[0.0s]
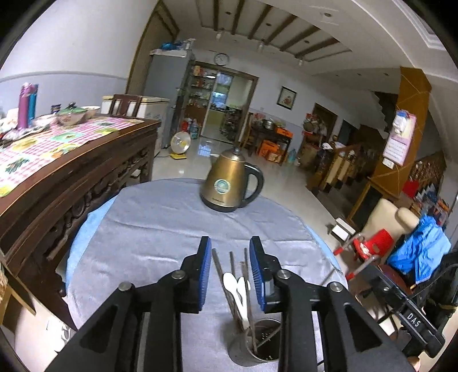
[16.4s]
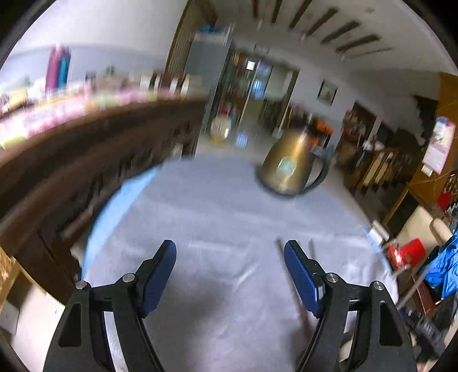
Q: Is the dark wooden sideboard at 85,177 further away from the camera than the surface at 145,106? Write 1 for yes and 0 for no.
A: 0
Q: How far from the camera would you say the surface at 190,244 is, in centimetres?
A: I'd say 31.7 cm.
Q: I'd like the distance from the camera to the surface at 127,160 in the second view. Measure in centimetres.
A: 37.0 cm.
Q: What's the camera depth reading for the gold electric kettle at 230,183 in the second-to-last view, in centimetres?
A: Looks like 61.2 cm.
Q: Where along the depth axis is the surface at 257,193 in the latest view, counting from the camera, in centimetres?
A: Around 53.8 cm.
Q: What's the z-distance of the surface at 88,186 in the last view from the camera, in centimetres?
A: It's 25.4 cm away.
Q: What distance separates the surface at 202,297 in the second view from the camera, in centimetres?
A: It's roughly 23.8 cm from the lens.
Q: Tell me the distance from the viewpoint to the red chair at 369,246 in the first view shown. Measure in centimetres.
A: The depth is 134.1 cm.
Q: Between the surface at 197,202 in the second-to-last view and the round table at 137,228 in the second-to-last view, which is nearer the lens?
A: the round table at 137,228 in the second-to-last view
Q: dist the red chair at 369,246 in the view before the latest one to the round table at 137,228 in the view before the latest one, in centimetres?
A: Just about 199.0 cm.
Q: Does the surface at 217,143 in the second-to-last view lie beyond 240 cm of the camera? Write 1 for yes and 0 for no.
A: 1
